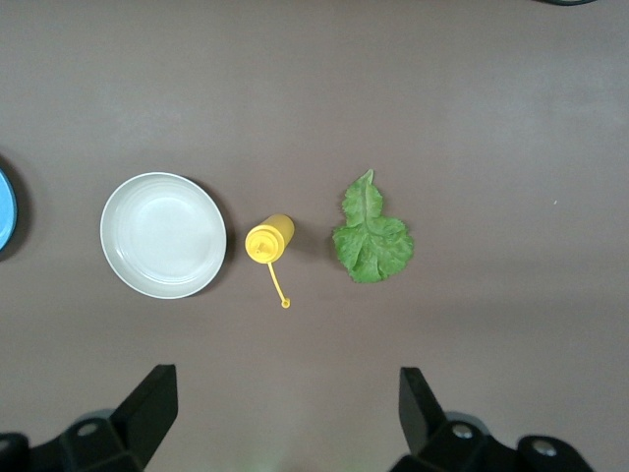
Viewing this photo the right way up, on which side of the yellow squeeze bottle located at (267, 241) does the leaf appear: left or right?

right

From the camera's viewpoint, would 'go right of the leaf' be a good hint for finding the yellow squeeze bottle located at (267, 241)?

no

